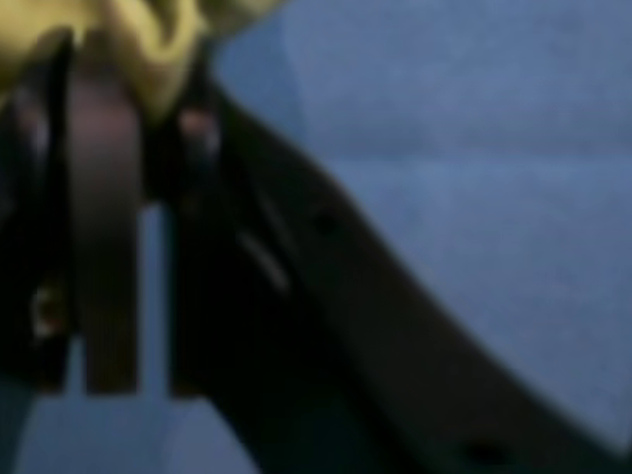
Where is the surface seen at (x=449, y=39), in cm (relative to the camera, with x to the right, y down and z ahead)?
(3.4, -5.3, 23.1)

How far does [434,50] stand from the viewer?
0.758ft

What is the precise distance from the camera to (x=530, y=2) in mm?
233

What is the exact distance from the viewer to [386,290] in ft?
0.245

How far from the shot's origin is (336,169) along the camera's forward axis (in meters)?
0.227

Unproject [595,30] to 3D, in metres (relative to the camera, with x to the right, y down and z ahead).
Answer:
(0.070, -0.054, 0.233)

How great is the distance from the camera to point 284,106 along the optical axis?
0.751ft

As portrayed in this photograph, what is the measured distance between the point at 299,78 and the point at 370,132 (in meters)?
0.024

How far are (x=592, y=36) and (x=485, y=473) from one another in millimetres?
194

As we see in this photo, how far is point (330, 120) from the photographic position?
22.9 centimetres

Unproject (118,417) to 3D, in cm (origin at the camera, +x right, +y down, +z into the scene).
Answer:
(-5.2, 4.6, 22.1)

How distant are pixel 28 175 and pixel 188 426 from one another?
0.150 m

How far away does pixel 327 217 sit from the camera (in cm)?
8.2

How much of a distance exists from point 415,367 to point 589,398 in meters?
0.167

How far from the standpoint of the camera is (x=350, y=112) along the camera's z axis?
0.229 m

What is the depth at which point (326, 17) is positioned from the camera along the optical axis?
23.1 centimetres
